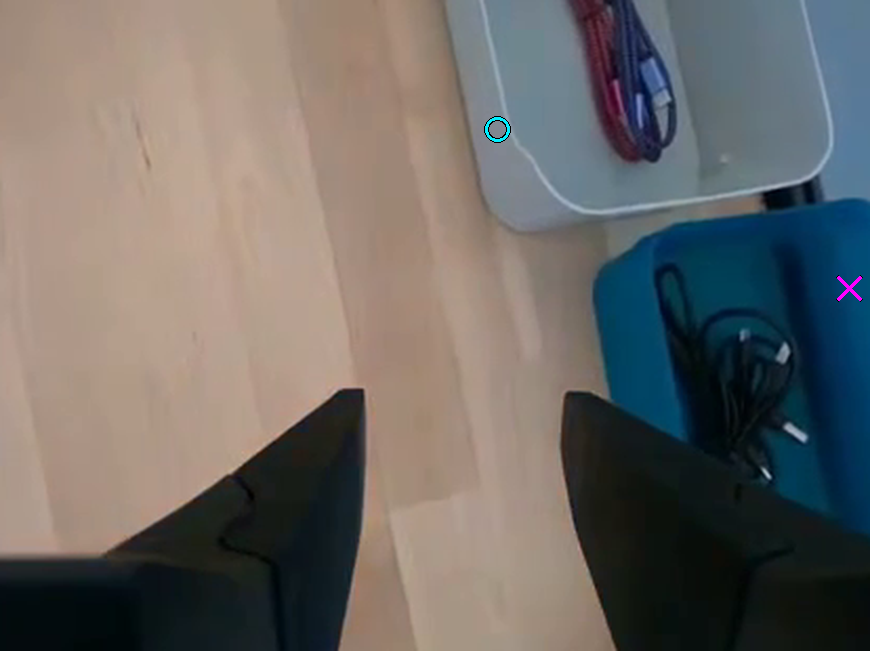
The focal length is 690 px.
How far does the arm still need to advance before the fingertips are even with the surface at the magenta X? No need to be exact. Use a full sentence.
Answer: The axial distance from the jaws to the surface at the magenta X is 22 centimetres.
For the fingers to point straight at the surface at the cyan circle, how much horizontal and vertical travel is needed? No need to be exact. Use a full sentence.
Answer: Aligning the claw with the surface at the cyan circle in the tool frame takes 3 centimetres to the right and 2 centimetres up.
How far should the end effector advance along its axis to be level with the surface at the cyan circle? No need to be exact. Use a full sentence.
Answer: In the pointing direction, the distance still to close between the jaws and the surface at the cyan circle is 21 centimetres.
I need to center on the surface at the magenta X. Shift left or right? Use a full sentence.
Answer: To reach the surface at the magenta X, the hand has to go right.
